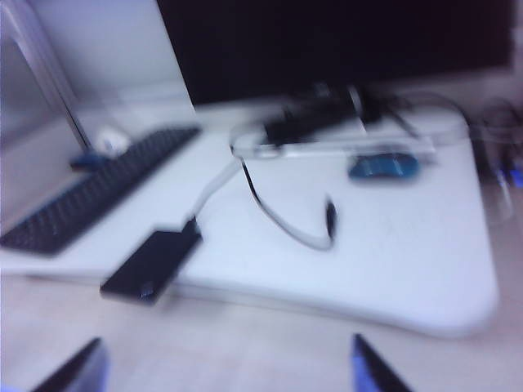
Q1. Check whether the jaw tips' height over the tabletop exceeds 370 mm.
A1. nope

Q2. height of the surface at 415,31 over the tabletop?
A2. 161 mm

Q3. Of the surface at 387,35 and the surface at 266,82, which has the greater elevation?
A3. the surface at 387,35

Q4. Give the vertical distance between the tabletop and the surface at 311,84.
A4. 103 mm

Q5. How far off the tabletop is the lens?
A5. 286 mm

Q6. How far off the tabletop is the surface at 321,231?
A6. 0 mm

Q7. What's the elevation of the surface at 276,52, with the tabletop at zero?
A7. 164 mm

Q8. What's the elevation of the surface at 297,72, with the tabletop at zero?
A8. 126 mm

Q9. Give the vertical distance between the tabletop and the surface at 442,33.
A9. 154 mm

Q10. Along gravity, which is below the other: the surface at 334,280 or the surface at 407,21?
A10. the surface at 334,280

